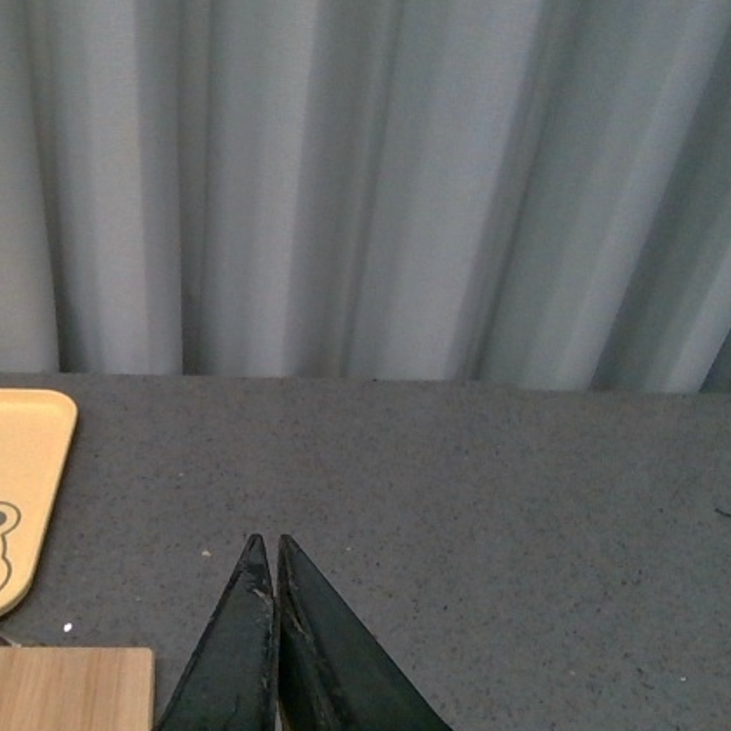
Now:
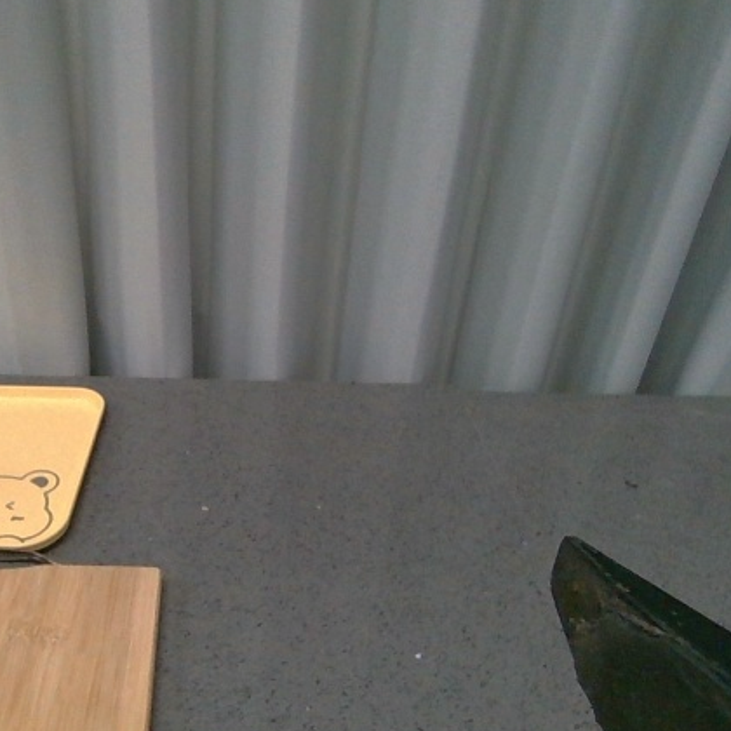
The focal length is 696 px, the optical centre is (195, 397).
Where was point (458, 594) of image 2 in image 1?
[538, 674]
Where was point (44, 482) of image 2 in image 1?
[1, 519]
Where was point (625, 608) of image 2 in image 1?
on the gripper
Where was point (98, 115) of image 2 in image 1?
[64, 48]
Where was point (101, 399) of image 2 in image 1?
[73, 404]
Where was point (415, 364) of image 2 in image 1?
[446, 358]
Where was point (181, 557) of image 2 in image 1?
[179, 626]
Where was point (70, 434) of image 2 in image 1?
[34, 451]
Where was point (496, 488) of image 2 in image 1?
[563, 519]
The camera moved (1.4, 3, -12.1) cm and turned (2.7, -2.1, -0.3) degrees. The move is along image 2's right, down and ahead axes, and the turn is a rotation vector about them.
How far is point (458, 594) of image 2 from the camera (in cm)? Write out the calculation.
Match in image 1: (538, 674)
Lens distortion: small
Corrected for the turn = (538, 674) rotated by (-2.7, 2.1, 0.3) degrees = (576, 721)
Parallax in y = 721 - 594 = 127 px
Pixels from centre = 721 - 397 = 324 px
Depth = (focal length · move down - pixels from centre · move ahead) / parallax = (696 · 3 - 324 · (-12.1)) / 127 = (2088 - (-3920.4)) / 127 = 6008.4 / 127 = 47.3 cm
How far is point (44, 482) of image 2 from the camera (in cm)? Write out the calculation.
Match in image 1: (1, 519)
Lens distortion: small
Corrected for the turn = (1, 519) rotated by (-2.7, 2.1, 0.3) degrees = (26, 551)
Parallax in y = 551 - 482 = 69 px
Pixels from centre = 551 - 397 = 154 px
Depth = (focal length · move down - pixels from centre · move ahead) / parallax = (696 · 3 - 154 · (-12.1)) / 69 = (2088 - (-1863.4)) / 69 = 3951.4 / 69 = 57.3 cm
